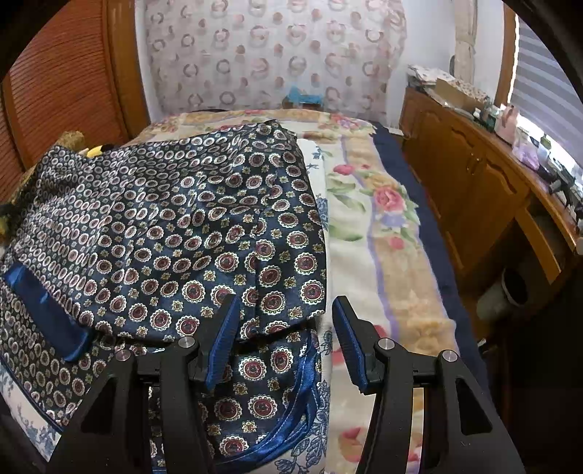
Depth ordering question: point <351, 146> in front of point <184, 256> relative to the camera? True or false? false
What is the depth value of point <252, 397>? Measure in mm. 98
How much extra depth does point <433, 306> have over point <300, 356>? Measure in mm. 288
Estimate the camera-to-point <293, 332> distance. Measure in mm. 119
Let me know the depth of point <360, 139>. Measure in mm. 966
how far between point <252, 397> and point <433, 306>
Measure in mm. 456
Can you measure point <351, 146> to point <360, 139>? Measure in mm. 125
